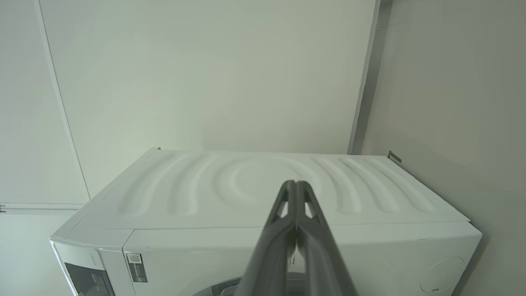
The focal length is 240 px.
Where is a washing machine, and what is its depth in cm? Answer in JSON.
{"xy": [154, 246], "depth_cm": 34.1}
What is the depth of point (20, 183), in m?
0.729
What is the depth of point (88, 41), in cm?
65.0
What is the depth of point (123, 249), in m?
0.335
